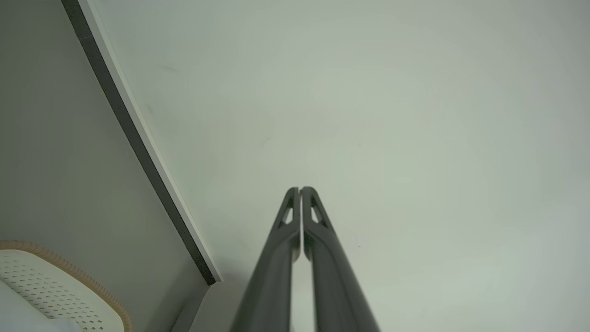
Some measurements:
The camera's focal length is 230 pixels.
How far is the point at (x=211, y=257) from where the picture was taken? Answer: 81 cm
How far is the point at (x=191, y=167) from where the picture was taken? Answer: 63 cm
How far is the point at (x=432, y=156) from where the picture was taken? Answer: 57 cm
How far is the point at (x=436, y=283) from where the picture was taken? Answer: 79 cm
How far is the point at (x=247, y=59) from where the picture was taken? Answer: 49 cm
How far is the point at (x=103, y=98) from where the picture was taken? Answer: 53 cm
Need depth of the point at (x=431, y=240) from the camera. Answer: 70 cm
